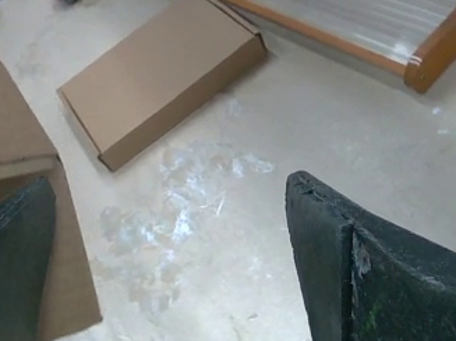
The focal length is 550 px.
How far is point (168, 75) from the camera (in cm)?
56.7
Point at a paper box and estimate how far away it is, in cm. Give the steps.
Position in the image: (195, 46)
Endpoints: (82, 133), (238, 15)
Size in pixels = √((238 − 82)² + (133 − 15)²) = 196 px
Physical size ≈ 20.4 cm
Distance from the camera = focal length × physical size ÷ size in pixels = 550 × 20.4 ÷ 196 = 57.2 cm
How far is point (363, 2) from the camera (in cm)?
55.5
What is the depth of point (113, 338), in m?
0.449
